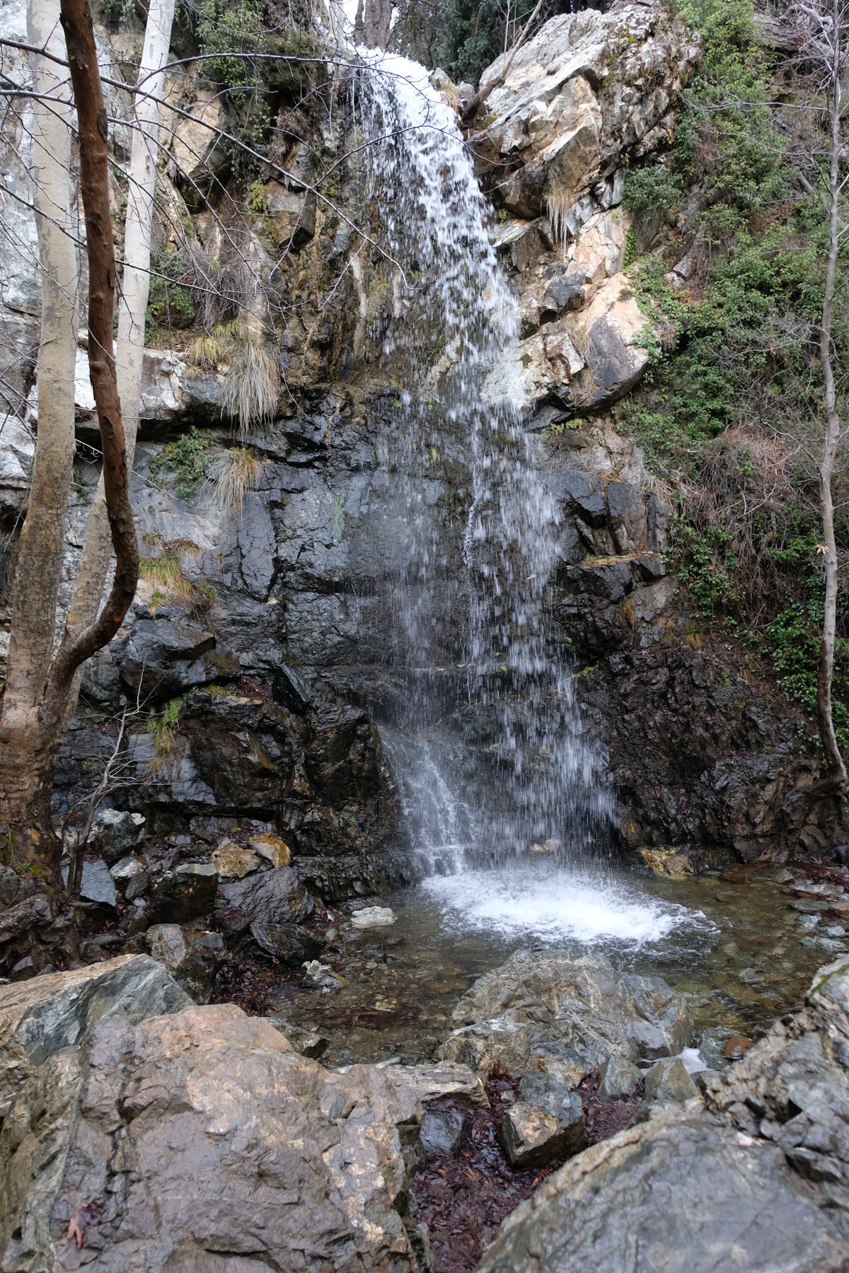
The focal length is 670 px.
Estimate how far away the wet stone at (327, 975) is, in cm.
470.7
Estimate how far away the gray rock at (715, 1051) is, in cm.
380.1
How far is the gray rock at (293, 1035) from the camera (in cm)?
361.1
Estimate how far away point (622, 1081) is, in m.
3.236
